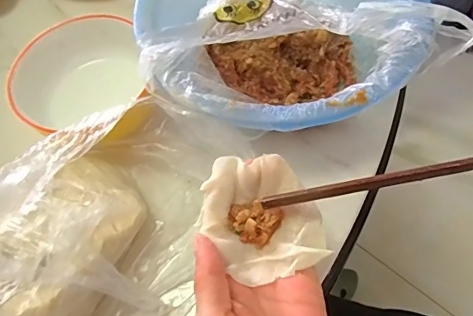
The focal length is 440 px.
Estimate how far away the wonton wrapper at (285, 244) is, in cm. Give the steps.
Endpoints: (198, 230), (324, 231)
Real span ≈ 7.8 cm
Span in the image = √((324 − 198)² + (231 − 230)²) = 126 px
Depth = focal length × real span / span in the image = 440 × 7.8 / 126 = 27.2 cm
